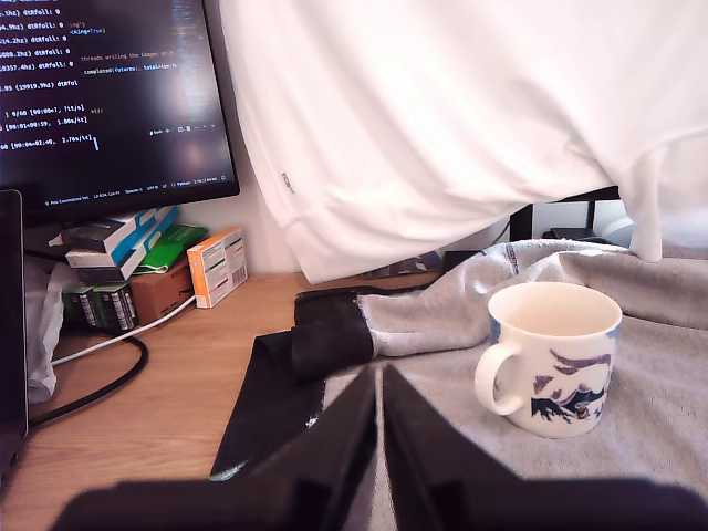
sensor-to-cup distance (inches): 11.9
monitor (x, y): (106, 99)
the spot at pixel (477, 160) distance from lens (inches): 17.9
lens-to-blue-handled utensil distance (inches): not in frame
